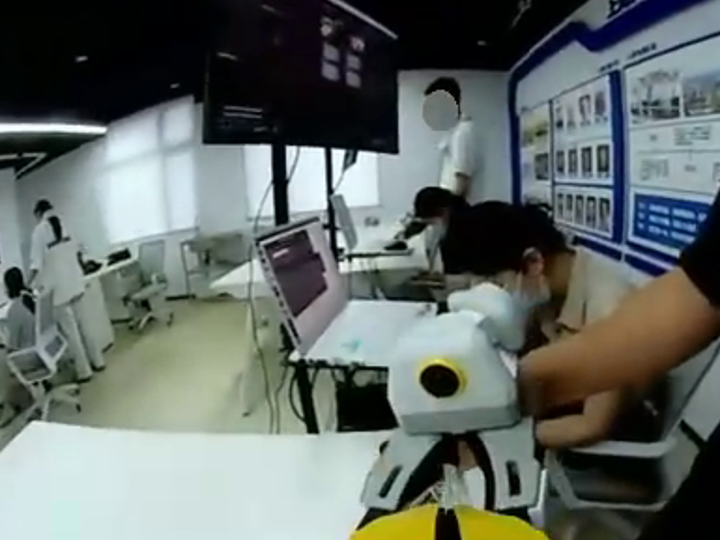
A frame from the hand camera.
Work out how far the wall posters at (664, 86) is from the camera's viewpoint. [feet] Tell me briefly.
About 4.4 feet.
Tell me the distance from the viewpoint to the surface at (604, 30). [feet] Tell me briefly.
Approximately 5.7 feet.
How far does the surface at (172, 449) lie from the point of view of this shot, in feet? Answer in a sentence.
It's about 2.1 feet away.
Is the separation between the surface at (150, 316) and the camera under 6.7 feet?
no
the surface at (193, 260) further from lens than the surface at (281, 49)
yes
Where along the depth axis is the surface at (672, 264), counting from the camera, in feet? Tell me briefly.
Looks like 4.7 feet.
